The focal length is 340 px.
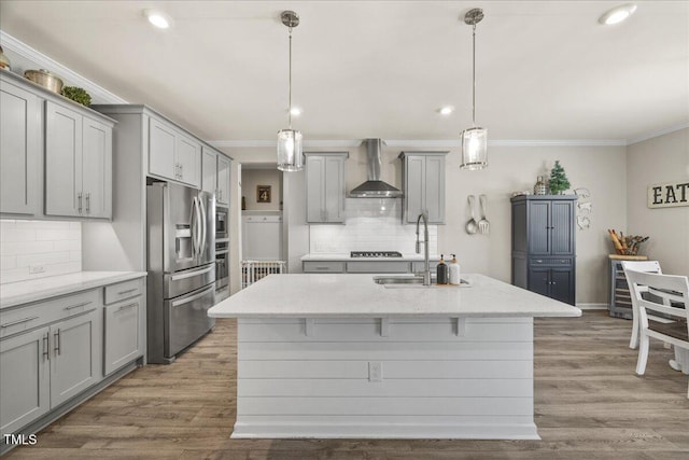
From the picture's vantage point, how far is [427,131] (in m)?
4.73

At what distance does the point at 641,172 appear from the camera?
16.3 ft

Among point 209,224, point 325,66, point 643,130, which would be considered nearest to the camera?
point 325,66

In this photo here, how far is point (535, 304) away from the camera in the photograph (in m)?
1.75

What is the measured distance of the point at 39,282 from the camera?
2.44 m

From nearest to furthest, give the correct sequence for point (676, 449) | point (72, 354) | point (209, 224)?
point (676, 449)
point (72, 354)
point (209, 224)

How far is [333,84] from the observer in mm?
3164

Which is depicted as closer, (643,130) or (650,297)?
(650,297)

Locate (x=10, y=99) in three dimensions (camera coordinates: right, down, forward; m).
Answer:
(-2.10, -0.82, 2.10)

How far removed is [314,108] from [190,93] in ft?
4.23

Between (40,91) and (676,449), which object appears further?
(40,91)

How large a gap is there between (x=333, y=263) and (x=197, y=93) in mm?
2540

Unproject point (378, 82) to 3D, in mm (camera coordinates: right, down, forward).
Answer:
(317, -1377, 3127)

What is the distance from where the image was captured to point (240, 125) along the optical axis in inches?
175

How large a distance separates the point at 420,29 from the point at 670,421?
3097 mm

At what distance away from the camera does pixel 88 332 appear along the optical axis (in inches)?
96.0

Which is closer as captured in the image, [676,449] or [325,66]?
[676,449]

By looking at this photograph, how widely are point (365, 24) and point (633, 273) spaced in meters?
2.95

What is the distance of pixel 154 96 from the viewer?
3.48m

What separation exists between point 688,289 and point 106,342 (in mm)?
4398

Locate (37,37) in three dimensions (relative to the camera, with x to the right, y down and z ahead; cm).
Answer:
(-219, -138, 239)

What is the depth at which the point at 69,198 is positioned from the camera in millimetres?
2557

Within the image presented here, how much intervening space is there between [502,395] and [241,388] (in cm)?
156
